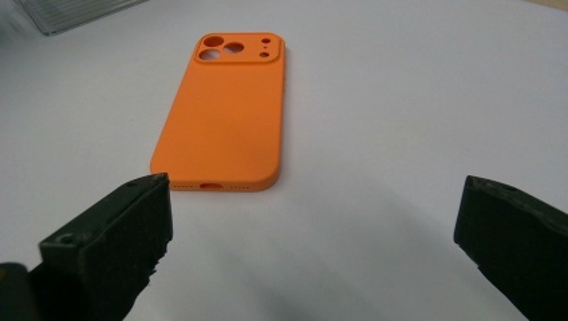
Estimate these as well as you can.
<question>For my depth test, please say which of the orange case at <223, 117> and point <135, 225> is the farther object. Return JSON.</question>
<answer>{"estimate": "orange case at <223, 117>"}</answer>
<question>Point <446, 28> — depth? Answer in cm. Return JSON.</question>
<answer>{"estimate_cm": 27.2}</answer>
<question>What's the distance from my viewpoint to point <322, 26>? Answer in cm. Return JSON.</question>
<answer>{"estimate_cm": 28.0}</answer>
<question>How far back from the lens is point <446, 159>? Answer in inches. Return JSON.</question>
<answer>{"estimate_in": 7.0}</answer>
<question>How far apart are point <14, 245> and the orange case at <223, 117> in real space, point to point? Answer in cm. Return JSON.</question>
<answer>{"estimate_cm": 13.0}</answer>
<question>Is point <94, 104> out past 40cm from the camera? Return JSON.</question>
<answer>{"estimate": false}</answer>
